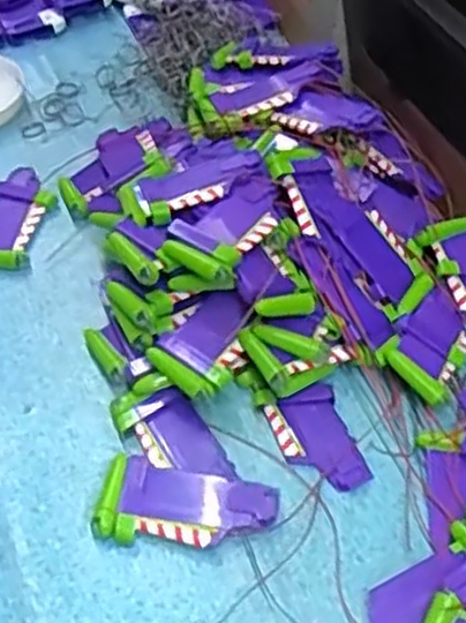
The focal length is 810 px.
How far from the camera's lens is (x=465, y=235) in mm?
515

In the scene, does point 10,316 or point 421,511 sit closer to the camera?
point 421,511

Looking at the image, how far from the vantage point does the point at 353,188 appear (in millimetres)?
506

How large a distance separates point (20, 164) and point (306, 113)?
0.215 meters

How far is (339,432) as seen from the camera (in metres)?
0.453

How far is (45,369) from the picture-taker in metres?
0.489

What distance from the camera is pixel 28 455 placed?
0.455 m

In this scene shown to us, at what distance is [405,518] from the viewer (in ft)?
1.390

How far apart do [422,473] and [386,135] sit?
0.748 feet

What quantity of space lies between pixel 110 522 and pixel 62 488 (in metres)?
0.039

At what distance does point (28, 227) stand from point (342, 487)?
0.274 metres

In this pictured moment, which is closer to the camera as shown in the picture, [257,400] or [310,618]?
[310,618]

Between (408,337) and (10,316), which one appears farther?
(10,316)

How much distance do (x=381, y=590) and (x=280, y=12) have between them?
484 millimetres

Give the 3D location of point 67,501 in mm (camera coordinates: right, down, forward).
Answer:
(-86, 98, 435)

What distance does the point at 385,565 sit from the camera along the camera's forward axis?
41.1 cm

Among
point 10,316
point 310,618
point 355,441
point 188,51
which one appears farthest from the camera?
point 188,51

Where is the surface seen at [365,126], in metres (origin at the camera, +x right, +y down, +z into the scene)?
(0.086, -0.120, 0.516)

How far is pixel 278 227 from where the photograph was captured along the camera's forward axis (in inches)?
18.90

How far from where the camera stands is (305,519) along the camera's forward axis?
420 mm

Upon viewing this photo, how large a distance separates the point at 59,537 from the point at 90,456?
47 mm

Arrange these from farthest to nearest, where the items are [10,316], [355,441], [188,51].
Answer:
[188,51] → [10,316] → [355,441]

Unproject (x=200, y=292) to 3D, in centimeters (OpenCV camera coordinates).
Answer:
(-1.9, -1.1, 47.1)
